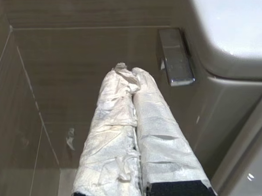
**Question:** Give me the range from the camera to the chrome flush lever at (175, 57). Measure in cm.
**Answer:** 32 centimeters.

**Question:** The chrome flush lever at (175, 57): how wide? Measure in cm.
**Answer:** 3 centimeters.

